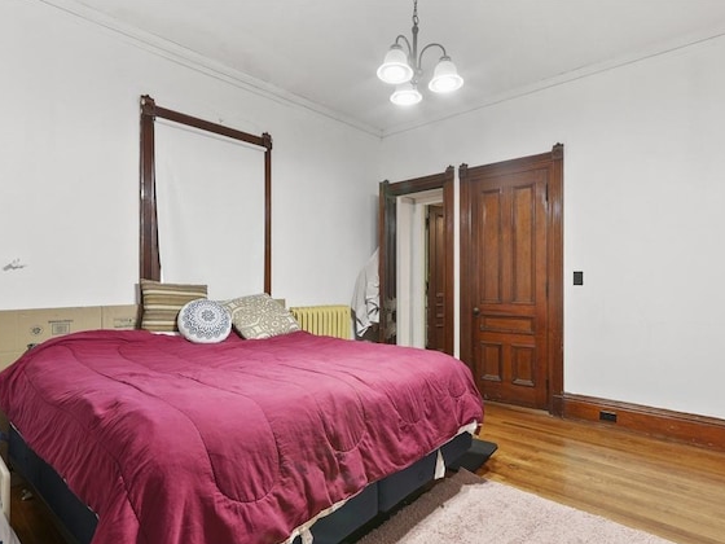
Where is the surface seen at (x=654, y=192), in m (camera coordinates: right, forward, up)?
(2.11, 3.06, 0.58)

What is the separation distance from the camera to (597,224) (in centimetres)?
333

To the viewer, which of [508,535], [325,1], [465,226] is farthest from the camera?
[465,226]

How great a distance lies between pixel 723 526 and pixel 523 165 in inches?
110

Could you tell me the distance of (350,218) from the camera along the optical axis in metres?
4.56

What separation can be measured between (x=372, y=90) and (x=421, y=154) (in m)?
0.92

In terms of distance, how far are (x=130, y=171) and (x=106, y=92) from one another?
509mm

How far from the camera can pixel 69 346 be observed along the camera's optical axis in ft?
7.50

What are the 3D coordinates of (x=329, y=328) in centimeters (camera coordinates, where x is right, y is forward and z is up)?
(-31, 417, -54)

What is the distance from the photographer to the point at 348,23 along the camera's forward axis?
2.87 metres

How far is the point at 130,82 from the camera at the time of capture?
2990mm

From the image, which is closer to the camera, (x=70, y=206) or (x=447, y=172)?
(x=70, y=206)

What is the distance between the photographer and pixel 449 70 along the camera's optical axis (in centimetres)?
230

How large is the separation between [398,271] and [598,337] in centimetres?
216

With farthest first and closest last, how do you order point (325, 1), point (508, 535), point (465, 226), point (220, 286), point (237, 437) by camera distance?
point (465, 226) > point (220, 286) > point (325, 1) > point (508, 535) > point (237, 437)

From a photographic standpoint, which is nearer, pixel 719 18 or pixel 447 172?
pixel 719 18

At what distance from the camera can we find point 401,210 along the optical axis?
4.87 metres

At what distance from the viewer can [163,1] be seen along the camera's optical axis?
2.70 meters

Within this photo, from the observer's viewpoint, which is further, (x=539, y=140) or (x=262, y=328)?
(x=539, y=140)

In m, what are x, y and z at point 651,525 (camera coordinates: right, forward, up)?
(1.26, 1.85, -1.10)

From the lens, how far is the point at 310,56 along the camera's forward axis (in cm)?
333

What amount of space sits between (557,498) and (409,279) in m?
3.09

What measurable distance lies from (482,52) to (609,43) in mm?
888
